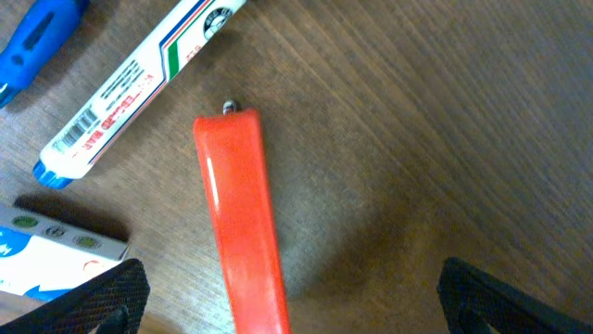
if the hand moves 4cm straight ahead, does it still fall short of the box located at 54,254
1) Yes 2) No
2
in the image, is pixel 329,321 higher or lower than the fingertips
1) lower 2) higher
1
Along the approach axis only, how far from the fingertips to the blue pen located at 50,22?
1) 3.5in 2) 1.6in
2
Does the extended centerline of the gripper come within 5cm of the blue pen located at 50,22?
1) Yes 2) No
2
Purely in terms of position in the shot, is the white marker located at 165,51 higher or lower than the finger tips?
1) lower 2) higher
2
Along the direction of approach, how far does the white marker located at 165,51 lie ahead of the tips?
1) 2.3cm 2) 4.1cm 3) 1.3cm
2
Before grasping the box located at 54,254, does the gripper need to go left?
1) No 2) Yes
2
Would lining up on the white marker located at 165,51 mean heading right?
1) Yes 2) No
2
